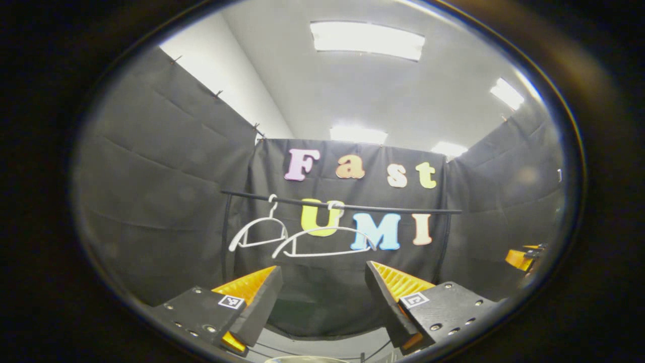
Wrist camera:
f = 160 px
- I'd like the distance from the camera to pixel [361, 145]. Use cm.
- The camera is 147.2 cm from pixel [361, 145].
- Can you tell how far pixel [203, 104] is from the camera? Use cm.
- Somewhere near 86.0 cm.
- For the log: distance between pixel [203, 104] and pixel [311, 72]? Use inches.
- Roughly 61.6 in in a straight line.
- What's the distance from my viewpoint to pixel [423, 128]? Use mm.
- 2496 mm.
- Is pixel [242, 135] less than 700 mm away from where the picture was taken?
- No.
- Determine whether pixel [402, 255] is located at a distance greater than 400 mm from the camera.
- Yes.
